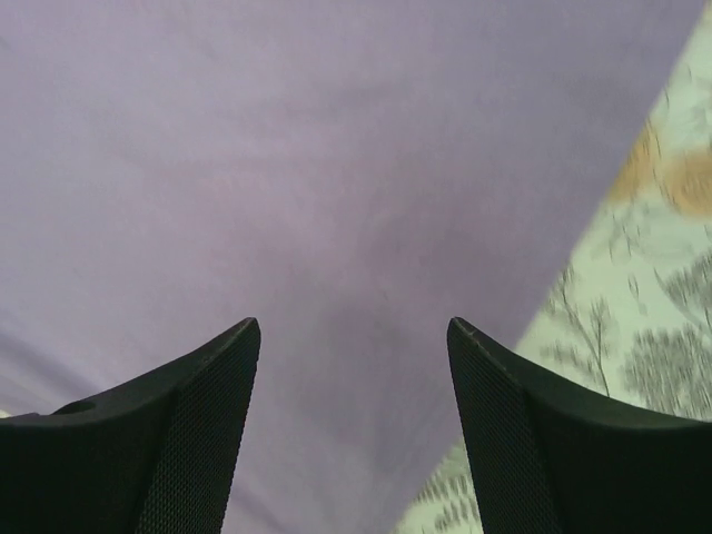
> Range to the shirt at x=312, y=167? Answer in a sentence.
I'd estimate 8.4 in.
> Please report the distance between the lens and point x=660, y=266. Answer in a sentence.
The depth is 7.6 in.
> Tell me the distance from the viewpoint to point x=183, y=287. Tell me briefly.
Maybe 9.4 in.
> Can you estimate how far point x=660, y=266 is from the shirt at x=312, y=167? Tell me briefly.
roughly 6.5 in
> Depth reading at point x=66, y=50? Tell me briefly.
Roughly 8.9 in.
